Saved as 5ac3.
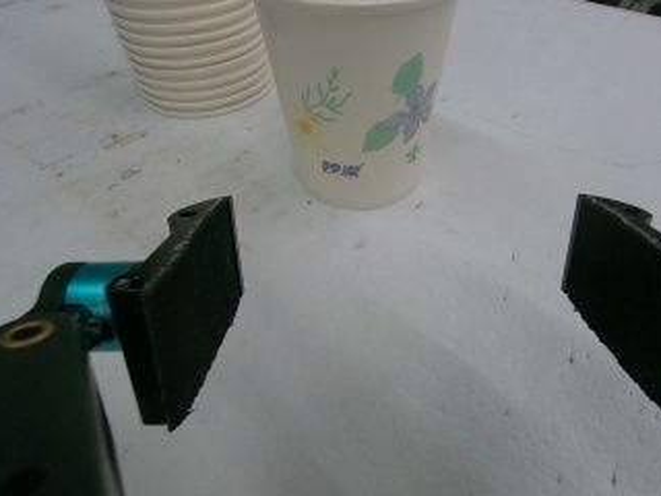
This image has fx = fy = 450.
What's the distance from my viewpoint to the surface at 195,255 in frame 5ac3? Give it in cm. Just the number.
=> 8.6
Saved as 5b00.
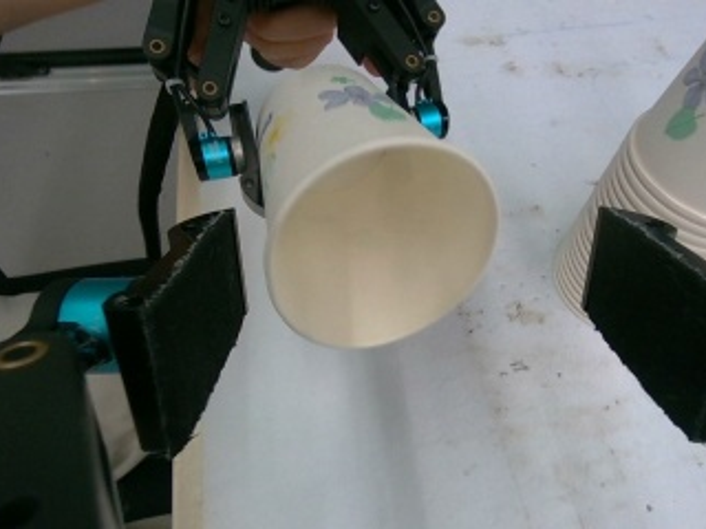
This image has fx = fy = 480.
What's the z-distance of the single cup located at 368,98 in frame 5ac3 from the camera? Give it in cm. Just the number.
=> 14.0
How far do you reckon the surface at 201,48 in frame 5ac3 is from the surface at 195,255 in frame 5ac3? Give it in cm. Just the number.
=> 16.0
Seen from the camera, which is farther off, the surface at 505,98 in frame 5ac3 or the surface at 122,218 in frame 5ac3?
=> surface at 505,98 in frame 5ac3
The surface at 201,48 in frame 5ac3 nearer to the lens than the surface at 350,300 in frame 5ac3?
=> No
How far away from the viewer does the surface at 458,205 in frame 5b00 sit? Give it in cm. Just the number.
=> 14.6
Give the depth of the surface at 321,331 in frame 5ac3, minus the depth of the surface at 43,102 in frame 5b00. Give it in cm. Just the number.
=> -111.0
